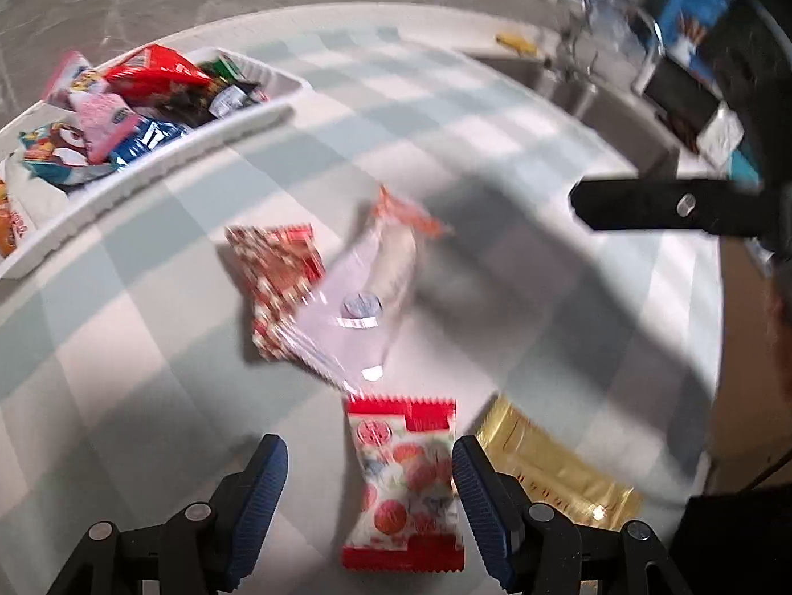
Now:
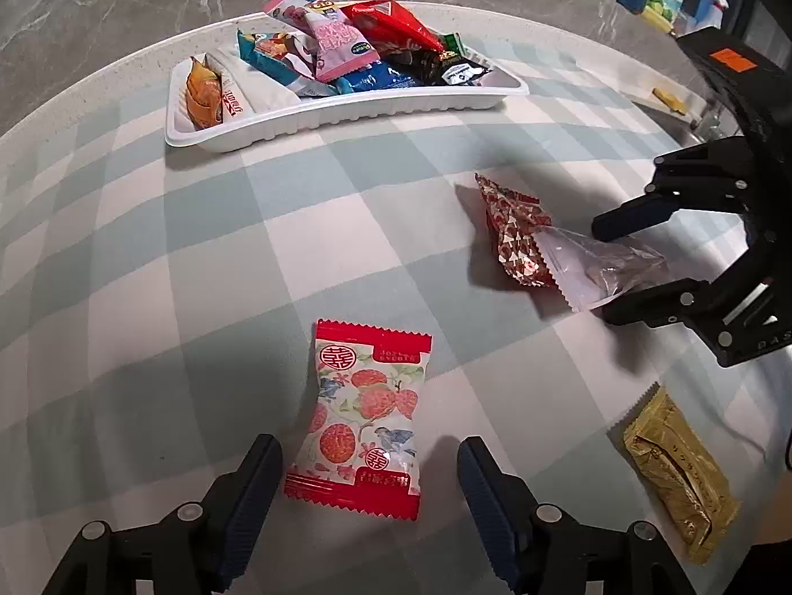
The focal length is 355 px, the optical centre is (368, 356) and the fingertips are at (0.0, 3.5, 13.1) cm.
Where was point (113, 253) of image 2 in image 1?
out of view
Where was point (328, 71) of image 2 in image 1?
[98, 151]
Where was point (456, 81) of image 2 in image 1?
[224, 111]
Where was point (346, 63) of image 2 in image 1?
[112, 136]
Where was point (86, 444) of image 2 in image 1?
[4, 584]
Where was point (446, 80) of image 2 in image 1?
[214, 114]
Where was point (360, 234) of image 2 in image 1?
[128, 341]
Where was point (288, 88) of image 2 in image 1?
[61, 187]
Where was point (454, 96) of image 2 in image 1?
[222, 130]
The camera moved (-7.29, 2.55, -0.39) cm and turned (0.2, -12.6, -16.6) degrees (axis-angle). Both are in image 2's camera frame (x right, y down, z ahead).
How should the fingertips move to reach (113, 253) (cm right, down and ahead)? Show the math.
Same point in image 1: out of view, so can't triangulate
Estimated depth: about 16.4 cm
Right of the camera: about -15.2 cm
Down from the camera: about -6.2 cm
Offset = (right, down, depth) - fingertips = (-15.2, -6.2, 16.4) - (0.0, 3.5, 13.1) = (-15.2, -9.7, 3.3) cm
Would closing now pinch that exact spot? no
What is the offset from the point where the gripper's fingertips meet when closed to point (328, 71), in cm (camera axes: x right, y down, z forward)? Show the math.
Same point in image 1: (98, 151)
Lens distortion: too large to triangulate
Estimated depth: about 20.1 cm
Right of the camera: about -3.0 cm
Down from the camera: about -21.3 cm
Offset = (right, down, depth) - fingertips = (-3.0, -21.3, 20.1) - (0.0, 3.5, 13.1) = (-3.0, -24.8, 7.0) cm
Would closing now pinch that exact spot? no
